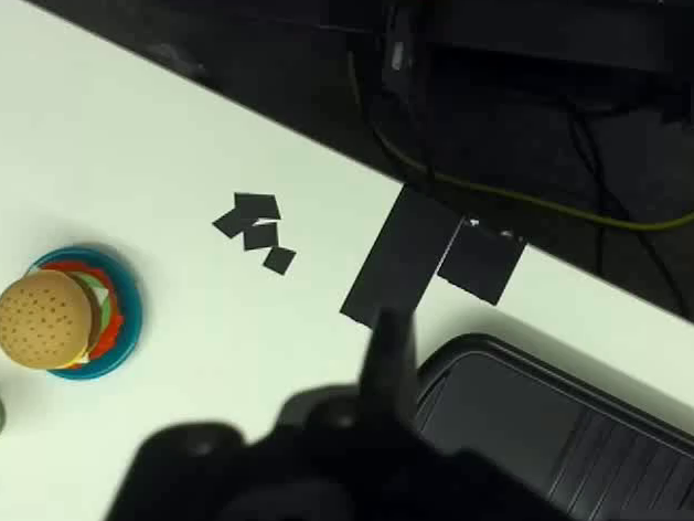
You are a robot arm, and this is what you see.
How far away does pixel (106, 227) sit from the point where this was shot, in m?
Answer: roughly 0.644 m
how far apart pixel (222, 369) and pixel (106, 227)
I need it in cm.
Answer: roughly 13.7 cm
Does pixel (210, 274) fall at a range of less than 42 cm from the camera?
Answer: no
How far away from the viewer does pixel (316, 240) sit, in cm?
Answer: roughly 61.3 cm
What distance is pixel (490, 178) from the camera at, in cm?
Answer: roughly 140.0 cm
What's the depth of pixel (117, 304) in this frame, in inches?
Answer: roughly 24.8 in
